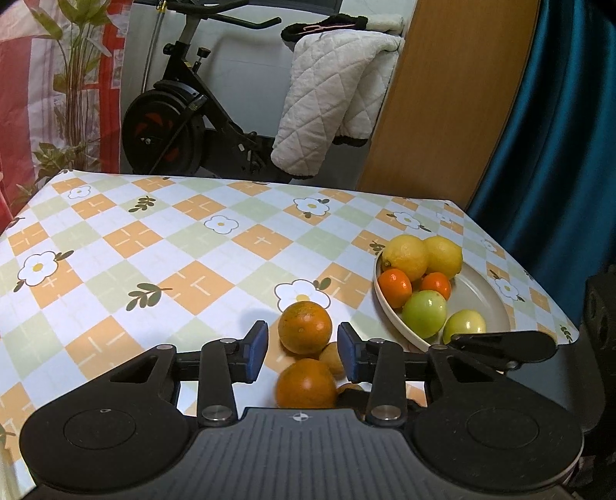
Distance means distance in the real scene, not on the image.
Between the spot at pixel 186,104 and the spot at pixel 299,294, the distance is 101.6 cm.
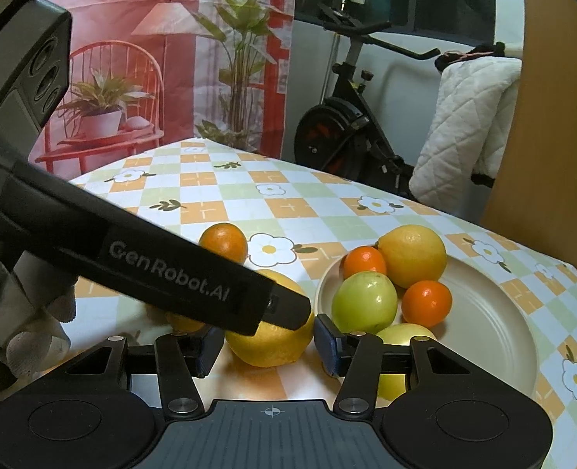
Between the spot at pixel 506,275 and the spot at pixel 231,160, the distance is 47.5 cm.
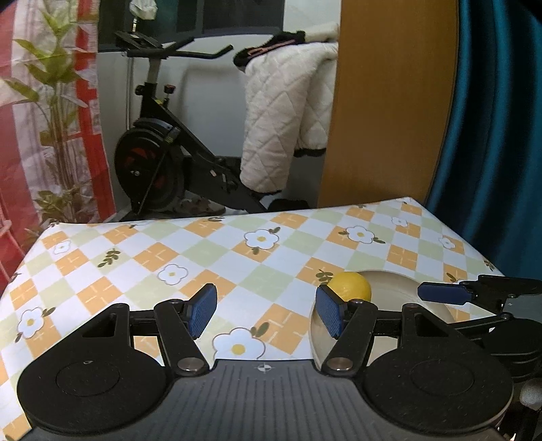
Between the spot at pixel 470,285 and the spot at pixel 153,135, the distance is 118.7 cm.
